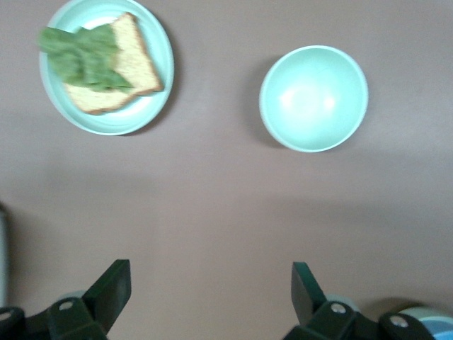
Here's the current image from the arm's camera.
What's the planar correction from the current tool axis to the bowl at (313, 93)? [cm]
13.3 cm right / 15.6 cm up
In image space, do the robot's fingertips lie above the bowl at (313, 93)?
no
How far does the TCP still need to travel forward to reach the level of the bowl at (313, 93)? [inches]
9.7 in
